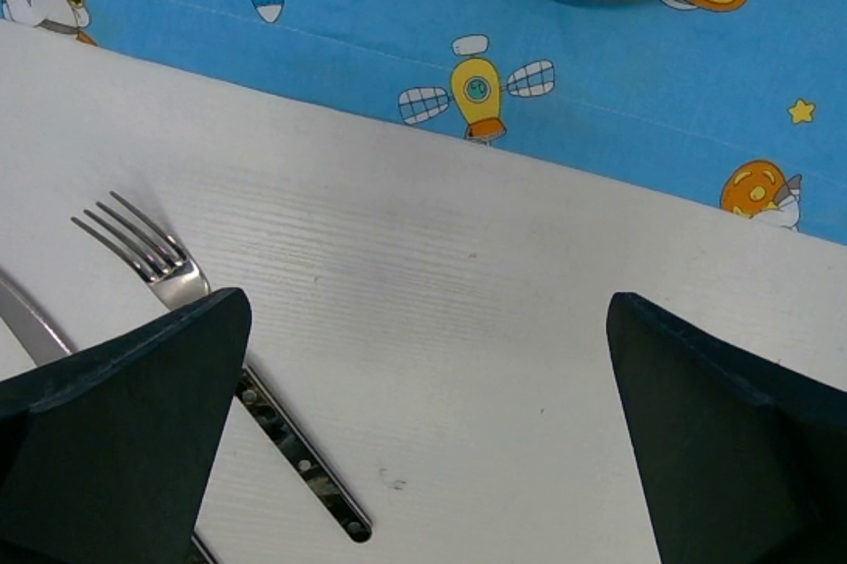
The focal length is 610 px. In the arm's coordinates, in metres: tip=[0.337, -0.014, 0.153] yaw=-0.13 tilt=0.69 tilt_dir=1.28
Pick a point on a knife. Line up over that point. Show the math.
Knife: pixel (14, 309)
Spot straight below the gripper: (401, 210)
Offset right in the picture ≈ -0.178 m
Offset up in the picture ≈ -0.044 m
Picture right, in the arm's axes = (cos(yaw), sin(yaw)) = (cos(-0.13), sin(-0.13)) = (0.992, -0.130)
Picture up, in the arm's axes = (-sin(yaw), cos(yaw)) = (0.130, 0.992)
Move = offset right × picture right + offset up × picture up = -0.178 × (0.992, -0.130) + (-0.044) × (0.130, 0.992) = (-0.182, -0.021) m
New position = tip + move = (0.337, -0.014) + (-0.182, -0.021) = (0.155, -0.035) m
Distance to move = √((-0.182)² + (-0.021)²) = 0.183 m
Already lined up (within 0.02 m)? 0.183 ≥ 0.02, so no
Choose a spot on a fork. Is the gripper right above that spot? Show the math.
Fork: pixel (154, 255)
Spot straight below the gripper: (401, 210)
Offset right in the picture ≈ -0.112 m
Offset up in the picture ≈ -0.020 m
Picture right, in the arm's axes = (cos(yaw), sin(yaw)) = (cos(-0.13), sin(-0.13)) = (0.992, -0.130)
Picture up, in the arm's axes = (-sin(yaw), cos(yaw)) = (0.130, 0.992)
Move = offset right × picture right + offset up × picture up = -0.112 × (0.992, -0.130) + (-0.020) × (0.130, 0.992) = (-0.114, -0.005) m
New position = tip + move = (0.337, -0.014) + (-0.114, -0.005) = (0.223, -0.019) m
Distance to move = √((-0.114)² + (-0.005)²) = 0.114 m
Lined up (within 0.02 m)? 0.114 ≥ 0.02, so no
